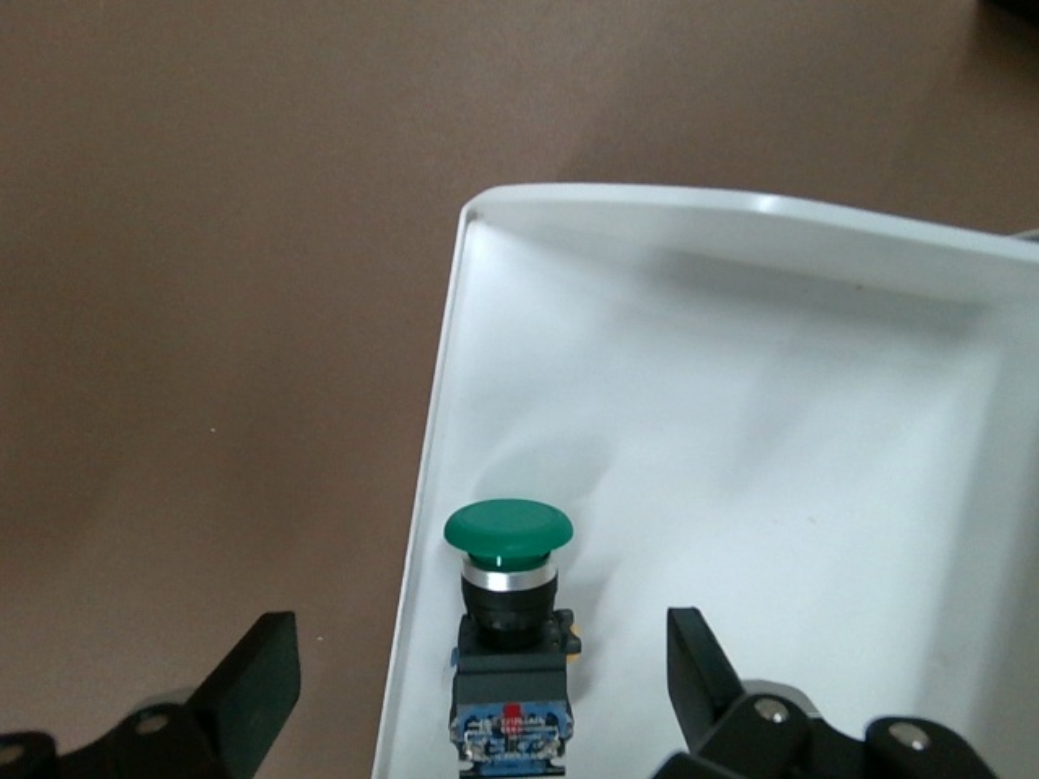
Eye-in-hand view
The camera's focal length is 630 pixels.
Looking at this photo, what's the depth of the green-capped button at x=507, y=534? Close to 18 cm.
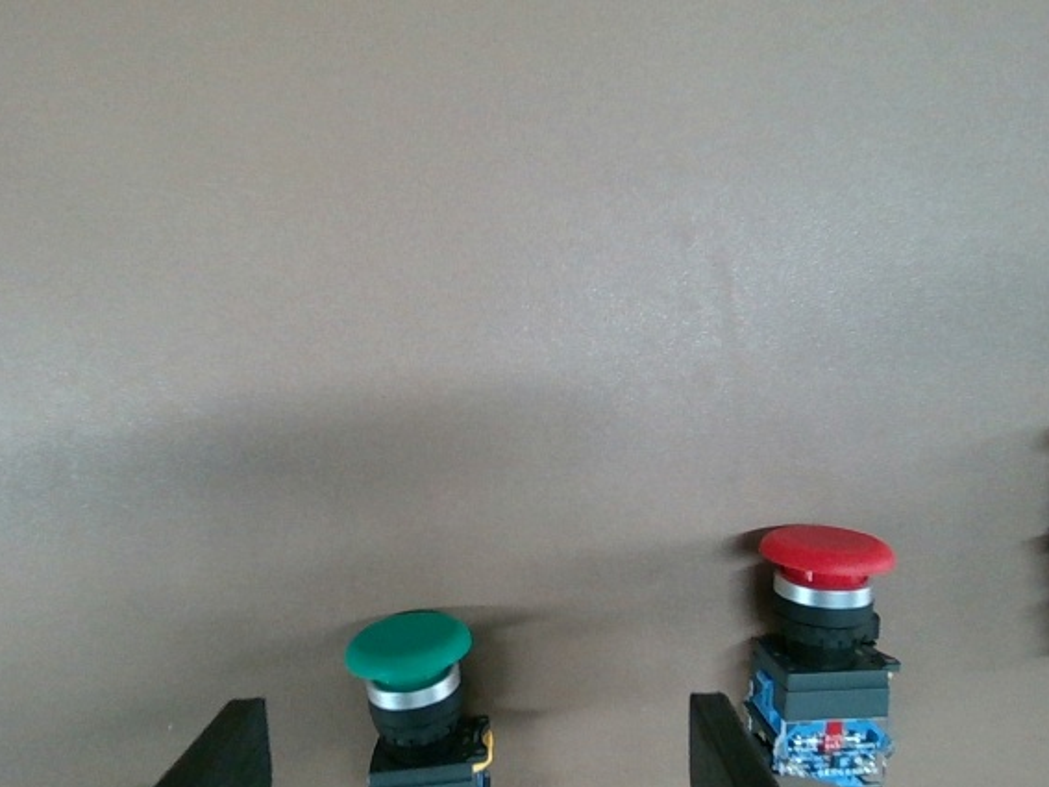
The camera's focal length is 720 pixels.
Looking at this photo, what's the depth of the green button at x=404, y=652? Close to 21 cm.
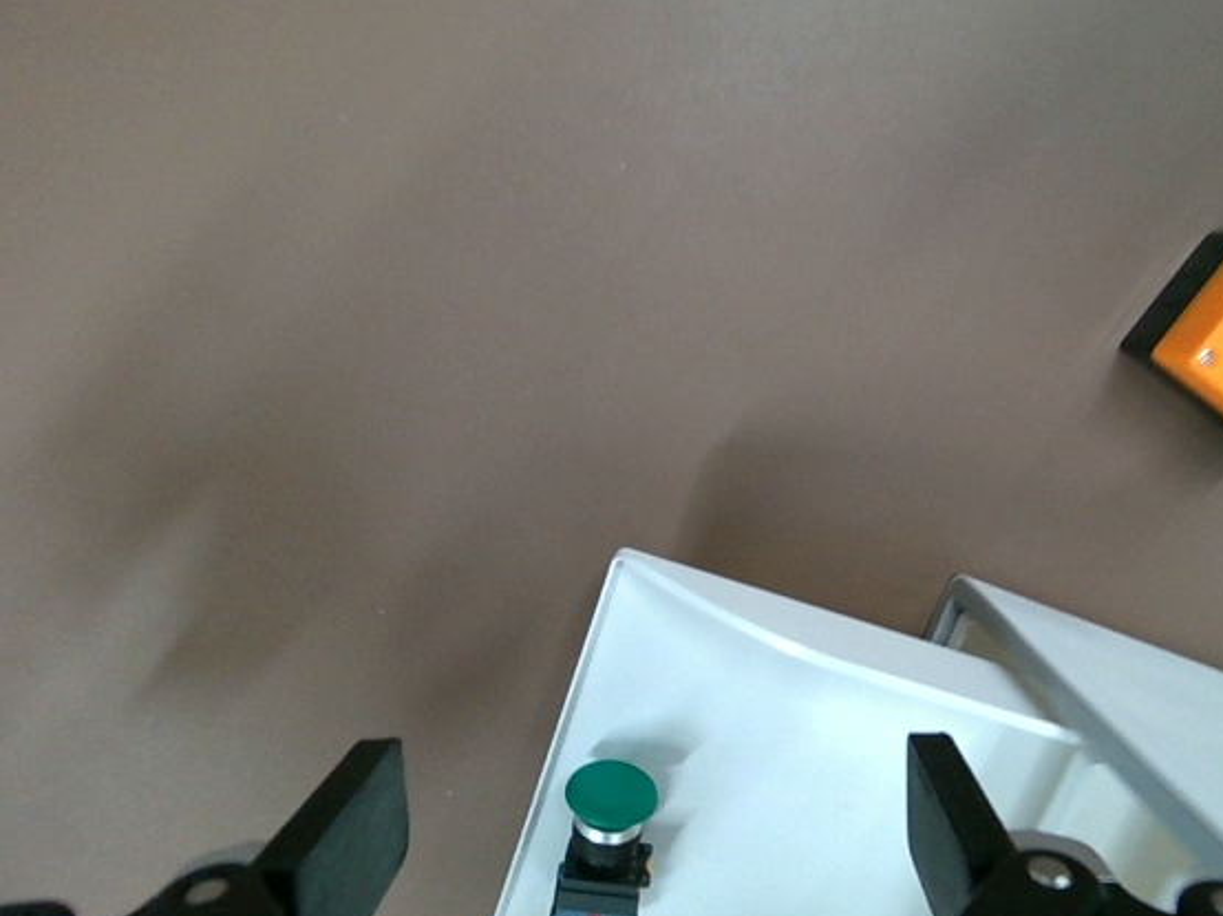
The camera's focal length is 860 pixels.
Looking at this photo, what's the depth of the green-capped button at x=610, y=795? Close to 35 cm.
